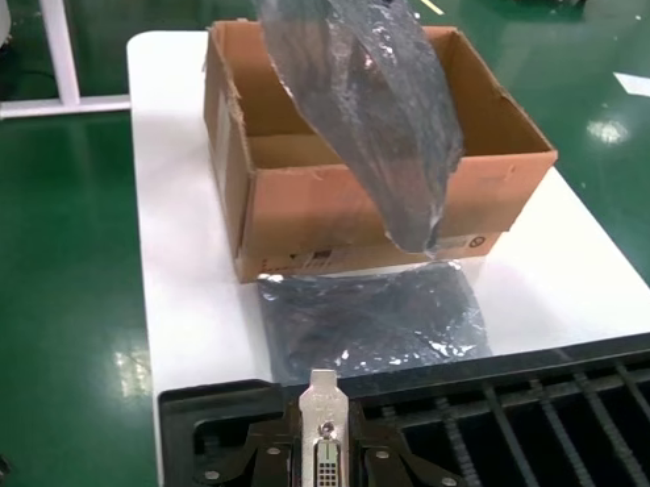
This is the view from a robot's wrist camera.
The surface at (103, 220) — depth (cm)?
About 142.8 centimetres

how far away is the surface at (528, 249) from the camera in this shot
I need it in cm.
About 66.5 centimetres

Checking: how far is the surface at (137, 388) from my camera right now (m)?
About 1.156 metres

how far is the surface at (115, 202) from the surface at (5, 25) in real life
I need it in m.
About 0.826 metres

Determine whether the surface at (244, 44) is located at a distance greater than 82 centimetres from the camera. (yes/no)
No

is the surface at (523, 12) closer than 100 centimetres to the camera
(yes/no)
No

